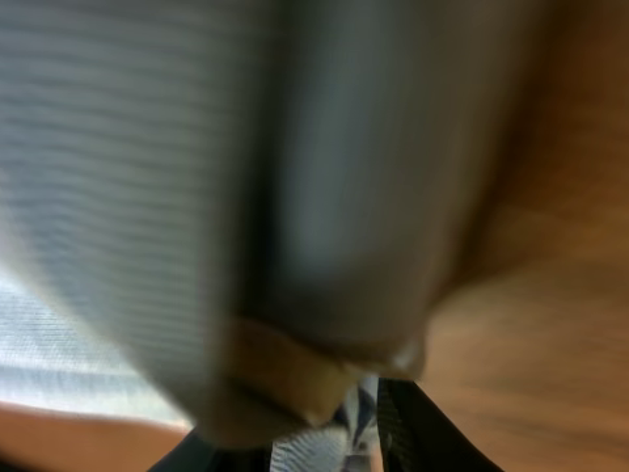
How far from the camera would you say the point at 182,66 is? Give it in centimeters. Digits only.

8

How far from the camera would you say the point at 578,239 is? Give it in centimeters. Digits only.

8

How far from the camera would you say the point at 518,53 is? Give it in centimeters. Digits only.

7

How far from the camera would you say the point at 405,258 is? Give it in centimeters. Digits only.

9

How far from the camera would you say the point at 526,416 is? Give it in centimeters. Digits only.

11

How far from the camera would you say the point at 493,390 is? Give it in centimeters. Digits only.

11

